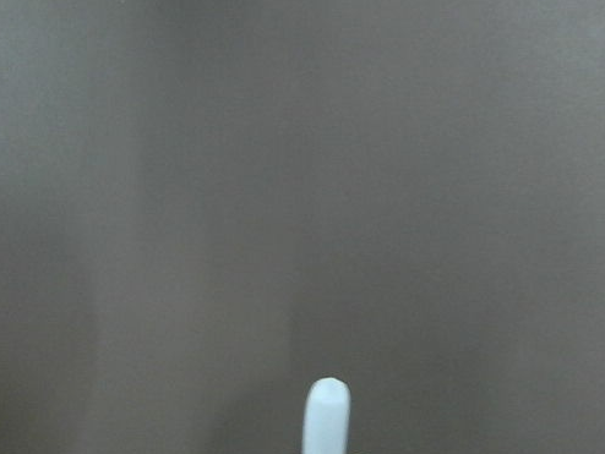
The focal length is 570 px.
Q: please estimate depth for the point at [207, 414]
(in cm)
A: 31.6 cm
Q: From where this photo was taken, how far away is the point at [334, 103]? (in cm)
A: 32.3 cm
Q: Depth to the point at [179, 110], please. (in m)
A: 0.350 m
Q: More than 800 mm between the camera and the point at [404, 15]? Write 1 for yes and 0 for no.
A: 0
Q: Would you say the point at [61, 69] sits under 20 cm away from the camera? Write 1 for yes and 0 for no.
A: 0
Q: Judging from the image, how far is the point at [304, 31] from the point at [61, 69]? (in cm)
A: 16.8 cm
